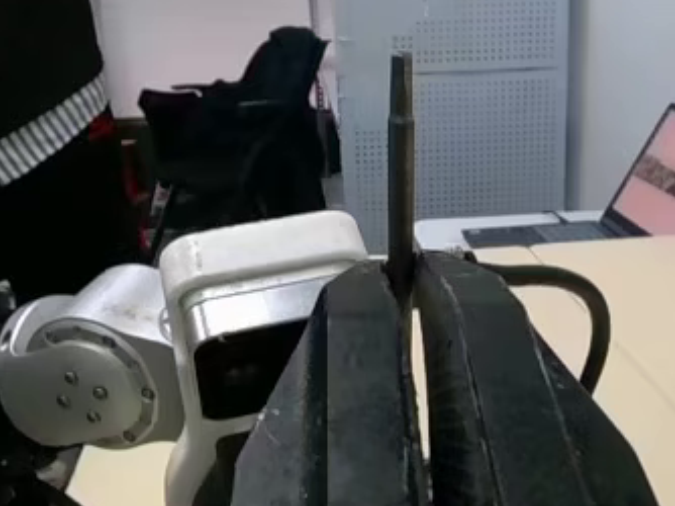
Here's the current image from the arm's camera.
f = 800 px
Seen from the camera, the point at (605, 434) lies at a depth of 3 inches.
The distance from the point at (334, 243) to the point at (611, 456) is 5 inches.
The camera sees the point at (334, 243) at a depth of 7 inches.
